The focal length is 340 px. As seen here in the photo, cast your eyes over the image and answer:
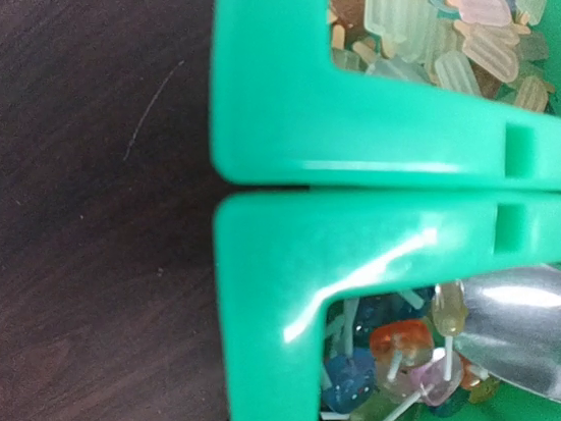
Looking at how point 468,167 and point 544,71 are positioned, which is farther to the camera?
point 544,71

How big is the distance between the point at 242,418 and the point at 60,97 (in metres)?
0.175

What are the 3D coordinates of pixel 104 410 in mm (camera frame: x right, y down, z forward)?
(-106, 119, 163)

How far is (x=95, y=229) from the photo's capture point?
6.08 inches

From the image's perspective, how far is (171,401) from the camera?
0.535 feet

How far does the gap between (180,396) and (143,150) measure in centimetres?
13.1

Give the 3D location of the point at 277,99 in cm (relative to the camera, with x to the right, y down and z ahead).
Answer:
(0.0, -1.3, 3.9)

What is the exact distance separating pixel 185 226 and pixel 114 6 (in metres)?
0.124

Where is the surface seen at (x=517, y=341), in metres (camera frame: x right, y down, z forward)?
(0.084, 0.045, 0.095)

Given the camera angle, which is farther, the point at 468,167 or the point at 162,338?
the point at 162,338

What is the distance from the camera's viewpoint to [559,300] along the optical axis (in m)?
0.086

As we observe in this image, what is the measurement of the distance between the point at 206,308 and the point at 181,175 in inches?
2.54

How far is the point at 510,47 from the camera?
0.112 m

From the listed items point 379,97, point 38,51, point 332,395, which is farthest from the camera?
point 38,51

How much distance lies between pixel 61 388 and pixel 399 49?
9.69 inches

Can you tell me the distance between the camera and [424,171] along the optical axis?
1.70 inches

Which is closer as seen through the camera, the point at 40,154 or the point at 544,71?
the point at 544,71

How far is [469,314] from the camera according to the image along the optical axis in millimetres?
111

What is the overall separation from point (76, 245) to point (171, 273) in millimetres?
54

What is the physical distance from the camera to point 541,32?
0.115 m

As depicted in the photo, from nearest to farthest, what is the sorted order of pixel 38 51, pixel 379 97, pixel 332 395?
pixel 379 97, pixel 332 395, pixel 38 51

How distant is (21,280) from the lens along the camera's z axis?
0.508ft

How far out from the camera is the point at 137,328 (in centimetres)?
15.9
